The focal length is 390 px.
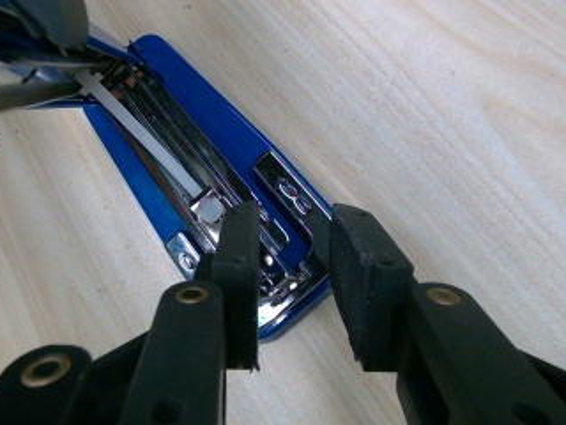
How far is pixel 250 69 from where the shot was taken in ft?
0.55

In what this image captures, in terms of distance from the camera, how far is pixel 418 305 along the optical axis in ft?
0.20

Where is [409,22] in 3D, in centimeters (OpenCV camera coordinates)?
(5.1, -7.7, 15.9)

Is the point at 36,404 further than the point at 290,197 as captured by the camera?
No

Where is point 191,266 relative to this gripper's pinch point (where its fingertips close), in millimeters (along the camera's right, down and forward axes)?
(-35, 10, 21)

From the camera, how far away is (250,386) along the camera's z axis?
0.449 feet

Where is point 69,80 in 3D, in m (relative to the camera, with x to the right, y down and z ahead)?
(-0.068, -0.042, 0.118)

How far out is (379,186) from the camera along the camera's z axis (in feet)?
0.48

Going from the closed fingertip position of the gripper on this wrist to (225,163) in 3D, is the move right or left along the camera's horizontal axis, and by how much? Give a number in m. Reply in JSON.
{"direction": "left", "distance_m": 0.024}

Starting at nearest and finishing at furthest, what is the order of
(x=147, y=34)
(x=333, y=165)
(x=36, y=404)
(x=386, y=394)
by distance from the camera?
(x=36, y=404) < (x=386, y=394) < (x=333, y=165) < (x=147, y=34)

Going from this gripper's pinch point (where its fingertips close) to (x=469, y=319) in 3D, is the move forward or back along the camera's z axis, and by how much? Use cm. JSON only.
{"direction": "back", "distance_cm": 5.3}

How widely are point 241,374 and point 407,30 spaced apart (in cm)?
14.9

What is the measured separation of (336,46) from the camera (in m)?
0.16

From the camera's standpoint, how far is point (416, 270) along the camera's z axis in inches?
5.38

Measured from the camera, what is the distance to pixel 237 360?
0.07 m

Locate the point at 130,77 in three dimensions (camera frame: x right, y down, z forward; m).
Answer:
(-0.061, -0.054, 0.148)

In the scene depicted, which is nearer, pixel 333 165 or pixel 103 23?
pixel 333 165

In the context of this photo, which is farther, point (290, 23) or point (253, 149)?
point (290, 23)

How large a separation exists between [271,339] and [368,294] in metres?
0.08

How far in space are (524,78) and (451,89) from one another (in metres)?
0.03

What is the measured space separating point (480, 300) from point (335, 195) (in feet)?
0.20

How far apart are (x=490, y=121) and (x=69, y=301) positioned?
181 mm

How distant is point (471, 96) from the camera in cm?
14.7

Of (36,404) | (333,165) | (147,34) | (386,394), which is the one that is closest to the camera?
(36,404)

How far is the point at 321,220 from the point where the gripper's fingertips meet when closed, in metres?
0.02

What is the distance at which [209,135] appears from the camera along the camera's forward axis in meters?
0.15

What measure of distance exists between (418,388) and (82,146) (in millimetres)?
170
